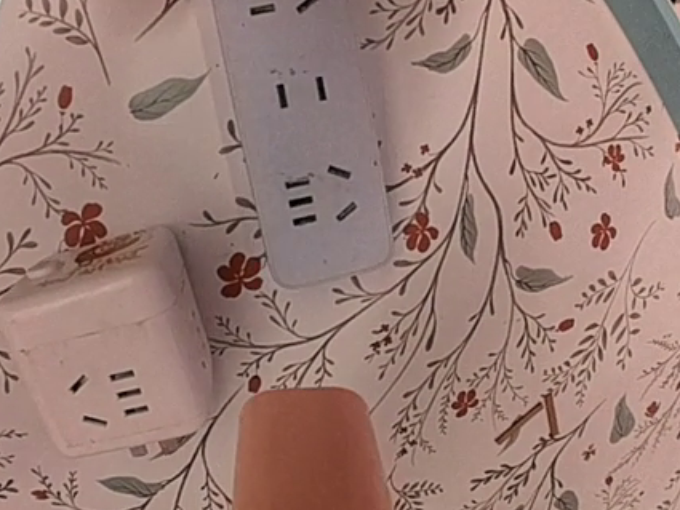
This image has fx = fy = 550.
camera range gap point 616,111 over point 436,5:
30 millimetres
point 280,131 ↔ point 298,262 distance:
44 millimetres
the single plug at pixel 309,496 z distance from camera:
76 millimetres
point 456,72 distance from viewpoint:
205 millimetres
